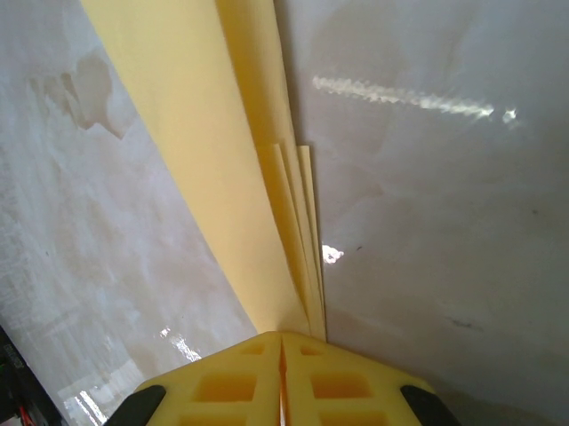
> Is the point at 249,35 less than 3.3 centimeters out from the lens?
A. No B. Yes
A
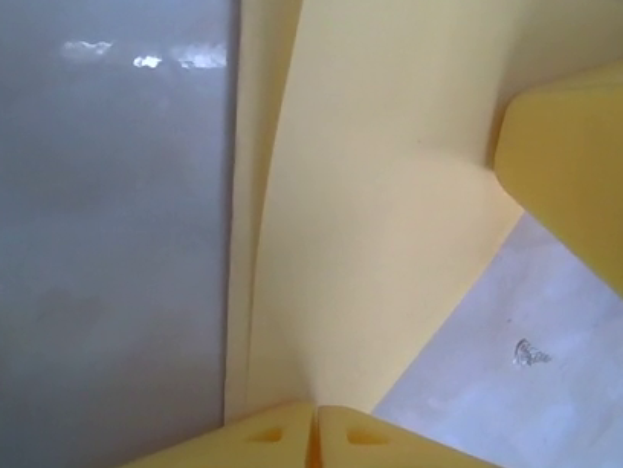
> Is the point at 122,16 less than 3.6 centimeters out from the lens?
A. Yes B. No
B
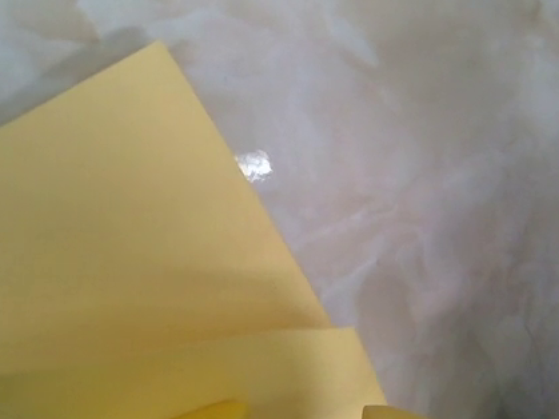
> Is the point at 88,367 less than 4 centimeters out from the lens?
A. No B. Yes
A
